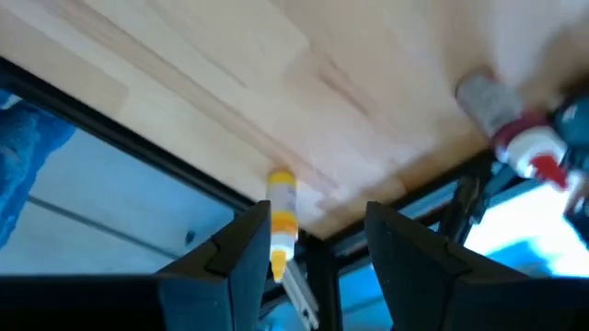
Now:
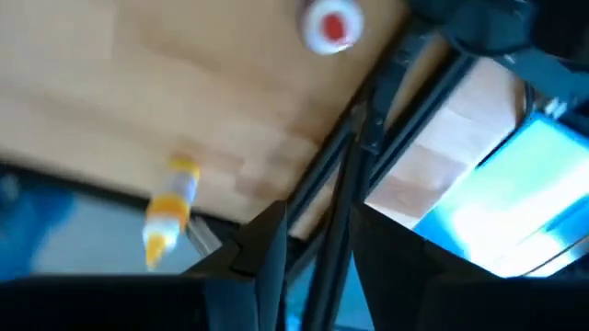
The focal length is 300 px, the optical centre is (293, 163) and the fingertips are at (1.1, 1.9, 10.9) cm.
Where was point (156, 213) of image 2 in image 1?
[280, 229]
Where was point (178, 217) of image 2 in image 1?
[294, 234]
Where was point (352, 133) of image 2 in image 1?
[458, 202]
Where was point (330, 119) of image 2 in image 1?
[430, 174]
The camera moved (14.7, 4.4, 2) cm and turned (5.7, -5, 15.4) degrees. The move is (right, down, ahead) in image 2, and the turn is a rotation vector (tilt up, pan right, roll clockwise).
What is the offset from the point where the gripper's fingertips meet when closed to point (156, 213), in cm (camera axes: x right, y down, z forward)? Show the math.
In image 1: (280, 229)
Lens distortion: small
With the camera's turn undone = (280, 229) rotated by (-5.7, 5, -15.4) degrees = (329, 259)
Disparity in x = 329 − 156 = 173 px
Pixels from centre = 329 − 293 = 36 px
Depth = (focal length × move right − pixels from centre × move ahead) / disparity = (300 × 14.7 − 36 × 2) / 173 = (4410 − 72) / 173 = 4338 / 173 = 25.1 cm
Right of the camera = (x − centre x) × depth / focal length = (156 − 293) × 25.1 / 300 = -11.5 cm
Down from the camera = (y − centre y) × depth / focal length = (213 − 163) × 25.1 / 300 = 4.2 cm
Offset = (right, down, depth) − fingertips = (-11.5, 4.2, 25.1) − (1.1, 1.9, 10.9) = (-12.6, 2.3, 14.2) cm
Would the fingertips close on that exact spot? no
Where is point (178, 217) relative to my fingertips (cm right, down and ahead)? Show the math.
In image 1: (294, 234)
Lens distortion: small
With the camera's turn undone = (294, 234) rotated by (-5.7, 5, -15.4) degrees = (344, 260)
Disparity in x = 344 − 178 = 166 px
Pixels from centre = 344 − 293 = 51 px
Depth = (focal length × move right − pixels from centre × move ahead) / disparity = (300 × 14.7 − 51 × 2) / 166 = (4410 − 102) / 166 = 4308 / 166 = 26.0 cm
Right of the camera = (x − centre x) × depth / focal length = (178 − 293) × 26.0 / 300 = -10.0 cm
Down from the camera = (y − centre y) × depth / focal length = (217 − 163) × 26.0 / 300 = 4.7 cm
Offset = (right, down, depth) − fingertips = (-10.0, 4.7, 26.0) − (1.1, 1.9, 10.9) = (-11.1, 2.8, 15.1) cm
Would the fingertips close on that exact spot? no
